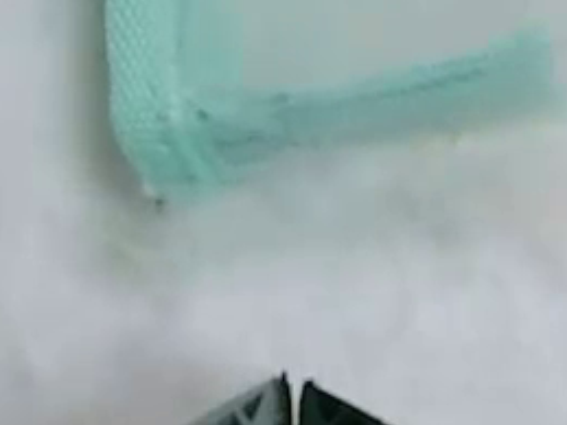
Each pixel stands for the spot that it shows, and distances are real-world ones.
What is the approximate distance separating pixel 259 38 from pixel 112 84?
2.5cm

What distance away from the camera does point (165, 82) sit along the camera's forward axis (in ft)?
0.507

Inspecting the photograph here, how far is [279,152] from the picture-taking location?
0.504 feet

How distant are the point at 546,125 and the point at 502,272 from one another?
2.4 cm

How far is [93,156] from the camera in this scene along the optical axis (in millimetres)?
164

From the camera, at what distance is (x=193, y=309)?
155mm

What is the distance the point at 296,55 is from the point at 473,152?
0.033 m

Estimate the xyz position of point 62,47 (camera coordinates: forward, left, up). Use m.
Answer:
(0.170, 0.037, 0.028)

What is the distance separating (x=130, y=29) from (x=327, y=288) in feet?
0.169

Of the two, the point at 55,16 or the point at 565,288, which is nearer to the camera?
the point at 565,288

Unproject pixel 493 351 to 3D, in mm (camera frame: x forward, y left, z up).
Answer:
(144, -31, -21)

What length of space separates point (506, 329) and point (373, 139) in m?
0.035

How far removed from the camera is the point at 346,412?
0.404 feet

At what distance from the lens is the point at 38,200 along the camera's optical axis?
0.165 m

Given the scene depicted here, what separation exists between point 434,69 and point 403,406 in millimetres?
50

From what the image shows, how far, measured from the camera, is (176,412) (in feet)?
0.500

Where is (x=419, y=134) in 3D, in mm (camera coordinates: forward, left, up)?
(152, -21, 12)

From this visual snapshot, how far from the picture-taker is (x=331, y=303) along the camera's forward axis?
15.0 centimetres

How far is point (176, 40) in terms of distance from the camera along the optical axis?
156 mm
